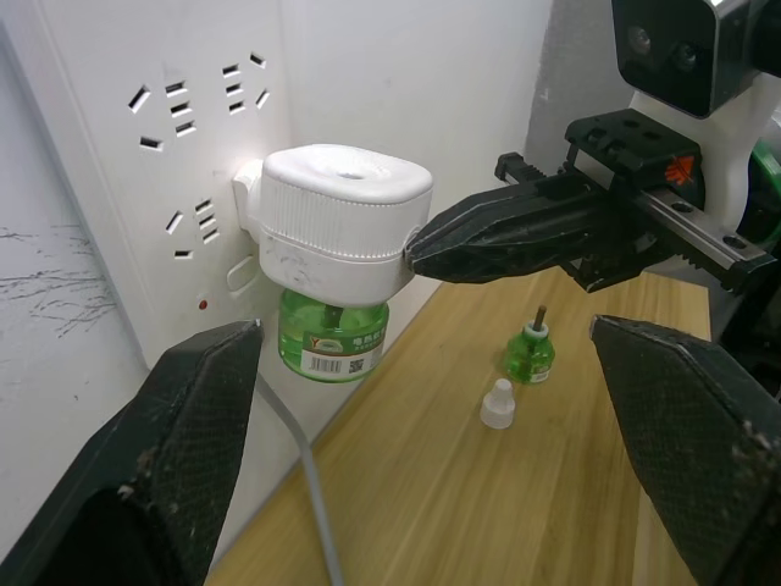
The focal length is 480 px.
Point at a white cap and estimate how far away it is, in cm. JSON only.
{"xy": [496, 405], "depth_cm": 37.3}
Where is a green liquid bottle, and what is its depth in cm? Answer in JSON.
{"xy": [332, 342], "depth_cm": 17.4}
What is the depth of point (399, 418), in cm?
38.5
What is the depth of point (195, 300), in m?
0.187
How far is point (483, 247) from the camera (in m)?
0.149
